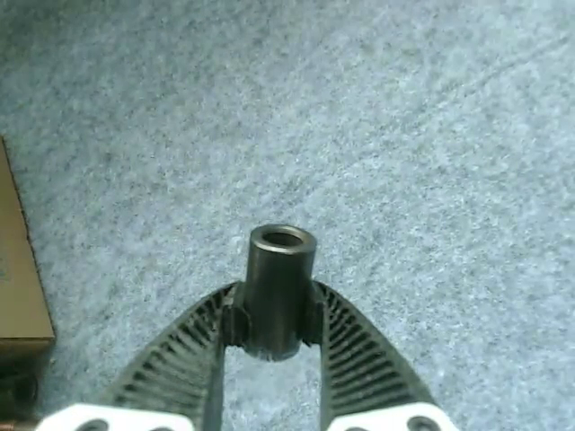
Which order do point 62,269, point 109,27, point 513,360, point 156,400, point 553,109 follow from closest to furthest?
point 156,400 < point 513,360 < point 553,109 < point 62,269 < point 109,27

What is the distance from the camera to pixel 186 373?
8.4 cm

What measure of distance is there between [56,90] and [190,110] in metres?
0.106

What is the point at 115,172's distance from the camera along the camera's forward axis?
24.2cm

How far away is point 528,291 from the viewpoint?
17.4 cm

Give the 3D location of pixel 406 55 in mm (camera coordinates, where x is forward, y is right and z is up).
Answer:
(216, 58, 85)

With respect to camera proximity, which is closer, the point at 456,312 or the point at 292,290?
the point at 292,290

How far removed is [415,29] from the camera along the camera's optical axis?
0.716ft

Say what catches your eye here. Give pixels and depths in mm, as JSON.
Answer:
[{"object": "sleeve", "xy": [279, 264], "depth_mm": 99}]

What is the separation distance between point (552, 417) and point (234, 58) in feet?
0.779

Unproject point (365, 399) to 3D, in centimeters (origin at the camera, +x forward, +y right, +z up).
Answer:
(8.0, 1.3, -3.6)

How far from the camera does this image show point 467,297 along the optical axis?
17.9cm

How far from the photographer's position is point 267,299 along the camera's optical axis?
103 millimetres

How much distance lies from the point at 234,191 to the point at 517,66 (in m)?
0.156

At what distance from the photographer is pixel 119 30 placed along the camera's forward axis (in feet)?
0.892

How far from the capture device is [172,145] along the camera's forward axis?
237mm

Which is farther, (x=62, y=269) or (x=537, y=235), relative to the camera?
(x=62, y=269)

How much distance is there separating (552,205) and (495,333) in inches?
2.45
